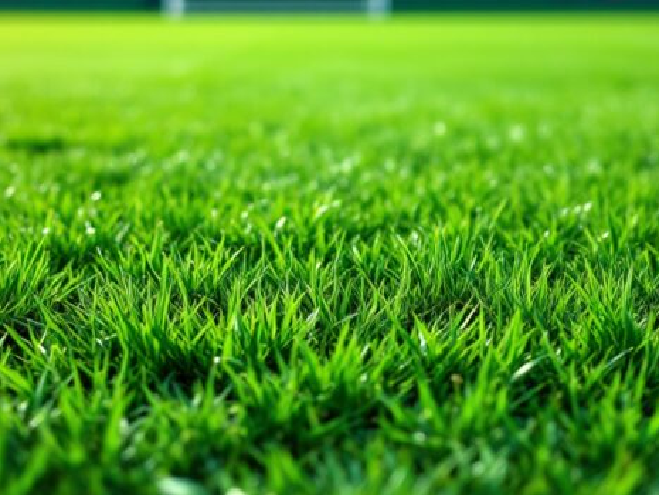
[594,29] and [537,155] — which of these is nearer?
[537,155]

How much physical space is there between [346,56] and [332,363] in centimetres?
968

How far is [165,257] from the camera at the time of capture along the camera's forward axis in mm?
1716

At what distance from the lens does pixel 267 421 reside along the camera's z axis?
3.68ft

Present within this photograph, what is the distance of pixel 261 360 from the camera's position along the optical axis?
1.28 meters

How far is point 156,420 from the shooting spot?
45.1 inches

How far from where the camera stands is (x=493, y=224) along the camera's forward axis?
2.05 metres

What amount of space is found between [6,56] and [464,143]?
8.09 m

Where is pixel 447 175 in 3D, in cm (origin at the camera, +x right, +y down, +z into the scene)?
(40, -25, 285)

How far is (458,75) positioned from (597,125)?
3.67 metres

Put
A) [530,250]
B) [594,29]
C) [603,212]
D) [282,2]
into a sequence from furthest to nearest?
1. [282,2]
2. [594,29]
3. [603,212]
4. [530,250]

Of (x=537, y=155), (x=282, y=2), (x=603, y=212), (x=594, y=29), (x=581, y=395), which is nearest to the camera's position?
(x=581, y=395)

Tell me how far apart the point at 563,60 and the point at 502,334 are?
30.4ft

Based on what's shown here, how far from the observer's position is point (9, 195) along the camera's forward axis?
8.22 ft

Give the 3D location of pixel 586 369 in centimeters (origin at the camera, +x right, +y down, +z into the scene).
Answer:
(38, 18, 124)

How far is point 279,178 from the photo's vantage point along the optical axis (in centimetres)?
284

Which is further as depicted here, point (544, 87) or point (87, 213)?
point (544, 87)

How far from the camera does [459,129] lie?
416 centimetres

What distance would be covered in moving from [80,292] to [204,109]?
11.5 feet

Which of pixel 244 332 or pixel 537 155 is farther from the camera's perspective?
pixel 537 155

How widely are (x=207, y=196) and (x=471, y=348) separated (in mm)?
1418

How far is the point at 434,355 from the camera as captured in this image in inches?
50.7

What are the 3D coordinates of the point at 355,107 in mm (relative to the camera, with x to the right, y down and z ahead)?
(159, -869, 5173)
